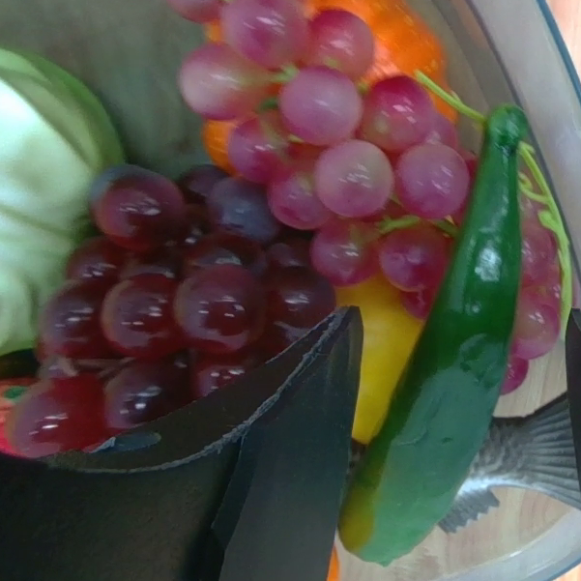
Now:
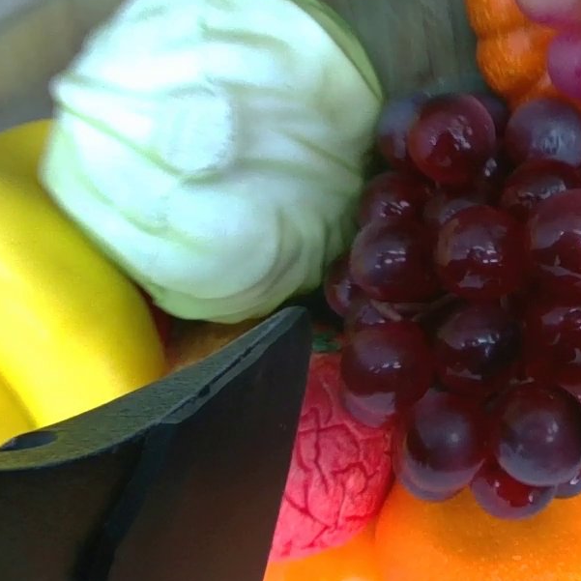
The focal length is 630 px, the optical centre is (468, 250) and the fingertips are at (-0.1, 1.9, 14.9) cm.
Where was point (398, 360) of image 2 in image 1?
[65, 412]
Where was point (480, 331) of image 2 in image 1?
[144, 386]
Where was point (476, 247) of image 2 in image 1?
[138, 311]
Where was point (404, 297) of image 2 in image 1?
[88, 353]
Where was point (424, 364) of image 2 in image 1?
[92, 416]
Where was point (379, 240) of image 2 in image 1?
[64, 300]
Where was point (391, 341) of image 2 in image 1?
[58, 395]
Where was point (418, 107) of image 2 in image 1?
[112, 181]
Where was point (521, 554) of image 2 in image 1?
out of view
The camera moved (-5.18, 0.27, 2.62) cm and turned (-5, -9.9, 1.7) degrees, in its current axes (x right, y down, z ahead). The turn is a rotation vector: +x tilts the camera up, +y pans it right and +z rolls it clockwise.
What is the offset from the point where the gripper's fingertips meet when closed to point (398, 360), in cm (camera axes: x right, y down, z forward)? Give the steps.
Same point in image 1: (65, 412)
Lens distortion: small
With the camera's turn undone = (65, 412) rotated by (5, 9.9, -1.7) degrees = (213, 352)
Parallax in x = 213 - 398 = -185 px
Pixels from centre = 213 - 468 = -255 px
Depth = (focal length * move right - pixels from centre * move ahead) / parallax = (630 * (-5.18) - (-255) * 2.62) / (-185) = (-3263.4 - (-668.1)) / (-185) = -2595.3 / (-185) = 14.0 cm
Right of the camera = (x - centre x) * depth / focal length = (398 - 468) * 14.0 / 630 = -1.6 cm
Down from the camera = (y - centre y) * depth / focal length = (360 - 250) * 14.0 / 630 = 2.4 cm
Offset = (right, down, depth) - fingertips = (-1.6, 2.4, 14.0) - (-0.1, 1.9, 14.9) = (-1.5, 0.5, -0.9) cm
Between the fingers? yes
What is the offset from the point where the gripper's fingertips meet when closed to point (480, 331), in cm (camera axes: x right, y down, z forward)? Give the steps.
Same point in image 1: (144, 386)
Lens distortion: small
With the camera's turn undone = (144, 386) rotated by (5, 9.9, -1.7) degrees = (278, 329)
Parallax in x = 278 - 480 = -202 px
Pixels from centre = 278 - 468 = -190 px
Depth = (focal length * move right - pixels from centre * move ahead) / parallax = (630 * (-5.18) - (-190) * 2.62) / (-202) = (-3263.4 - (-497.8)) / (-202) = -2765.6 / (-202) = 13.7 cm
Right of the camera = (x - centre x) * depth / focal length = (480 - 468) * 13.7 / 630 = 0.3 cm
Down from the camera = (y - centre y) * depth / focal length = (331 - 250) * 13.7 / 630 = 1.8 cm
Offset = (right, down, depth) - fingertips = (0.3, 1.8, 13.7) - (-0.1, 1.9, 14.9) = (0.4, -0.1, -1.2) cm
Between the fingers? maybe
